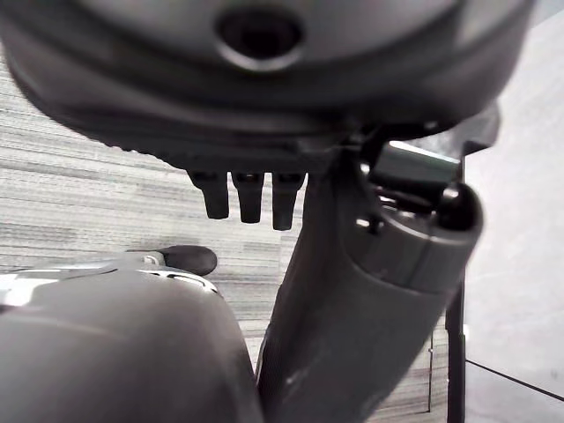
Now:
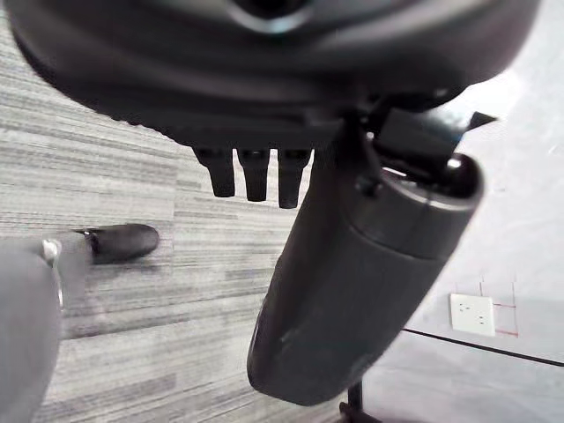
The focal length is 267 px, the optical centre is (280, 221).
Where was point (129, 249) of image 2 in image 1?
on the gripper
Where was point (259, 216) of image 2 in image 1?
moved
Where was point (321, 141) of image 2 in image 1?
on the gripper
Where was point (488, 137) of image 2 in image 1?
hidden
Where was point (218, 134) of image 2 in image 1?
on the gripper
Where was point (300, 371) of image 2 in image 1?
on the gripper
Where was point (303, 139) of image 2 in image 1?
on the gripper
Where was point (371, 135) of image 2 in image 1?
on the gripper
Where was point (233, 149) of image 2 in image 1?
on the gripper
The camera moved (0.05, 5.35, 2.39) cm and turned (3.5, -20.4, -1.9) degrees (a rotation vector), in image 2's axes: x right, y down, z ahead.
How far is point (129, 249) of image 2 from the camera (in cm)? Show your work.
Match in image 1: it moves with the camera, so can't triangulate
Depth by eye ≈ 5.5 cm
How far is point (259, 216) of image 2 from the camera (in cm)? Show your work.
Match in image 1: it moved, so can't triangulate
Depth by eye ≈ 7.2 cm
